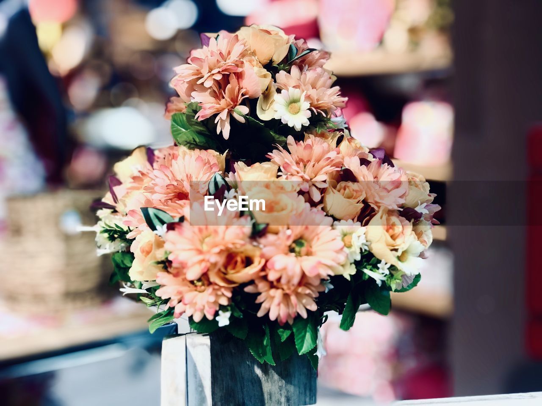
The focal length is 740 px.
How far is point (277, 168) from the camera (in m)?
0.68
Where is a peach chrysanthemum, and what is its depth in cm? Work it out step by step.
Position in the image: (205, 240)
Edge pixels: (170, 259), (250, 218)
Size in the image = √((250 − 170)² + (259 − 218)²) = 90 px
True size ≈ 7.7 cm
Depth = focal length × true size / size in the image = 740 × 7.7 / 90 = 63.3 cm
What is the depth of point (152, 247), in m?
0.67
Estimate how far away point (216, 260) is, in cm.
62.5
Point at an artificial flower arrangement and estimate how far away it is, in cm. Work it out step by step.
Position in the image: (302, 190)
Edge pixels: (172, 82), (353, 320)
Size in the image = √((353 − 172)² + (320 − 82)²) = 299 px
True size ≈ 27.8 cm
Depth = focal length × true size / size in the image = 740 × 27.8 / 299 = 68.8 cm
